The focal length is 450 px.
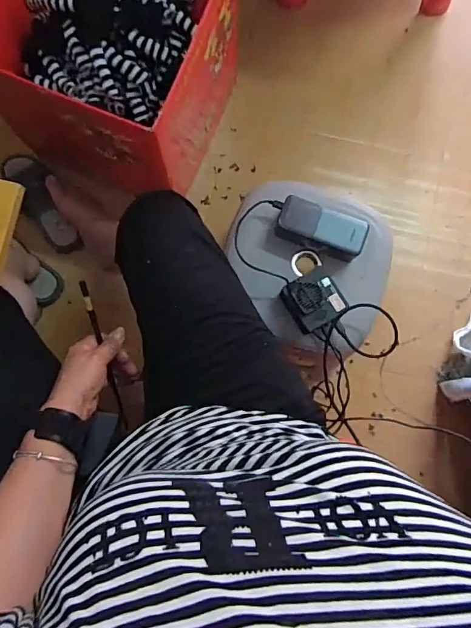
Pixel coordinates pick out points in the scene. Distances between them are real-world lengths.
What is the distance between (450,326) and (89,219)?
2.908 feet

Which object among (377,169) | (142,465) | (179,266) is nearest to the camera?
(142,465)

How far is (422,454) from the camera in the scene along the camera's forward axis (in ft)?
3.288

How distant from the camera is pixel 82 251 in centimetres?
106.2

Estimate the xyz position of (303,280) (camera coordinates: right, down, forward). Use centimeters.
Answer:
(10.1, -5.0, 66.3)

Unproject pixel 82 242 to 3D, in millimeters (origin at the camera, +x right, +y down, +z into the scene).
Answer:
(-363, -169, 1056)

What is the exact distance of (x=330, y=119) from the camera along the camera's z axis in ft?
3.565

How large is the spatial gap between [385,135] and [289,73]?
30.2 cm

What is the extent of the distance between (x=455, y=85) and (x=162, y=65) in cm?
72.8

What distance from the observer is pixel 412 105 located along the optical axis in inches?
41.29

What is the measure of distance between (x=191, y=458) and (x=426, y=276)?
841mm

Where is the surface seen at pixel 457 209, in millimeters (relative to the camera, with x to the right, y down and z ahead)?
(527, -247, 1058)

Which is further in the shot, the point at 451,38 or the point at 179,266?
the point at 451,38

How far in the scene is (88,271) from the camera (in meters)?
1.068

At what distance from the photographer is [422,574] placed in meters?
0.253

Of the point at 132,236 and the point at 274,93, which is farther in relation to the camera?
the point at 274,93

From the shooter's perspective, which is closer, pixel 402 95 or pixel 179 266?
pixel 179 266

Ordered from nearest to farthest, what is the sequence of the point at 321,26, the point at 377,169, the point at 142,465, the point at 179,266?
the point at 142,465
the point at 179,266
the point at 377,169
the point at 321,26

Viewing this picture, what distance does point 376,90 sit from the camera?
3.566ft

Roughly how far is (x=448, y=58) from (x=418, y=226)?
1.379 ft

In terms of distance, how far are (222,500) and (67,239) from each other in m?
0.881

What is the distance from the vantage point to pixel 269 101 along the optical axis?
111.0cm

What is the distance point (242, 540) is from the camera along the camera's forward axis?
0.874 ft
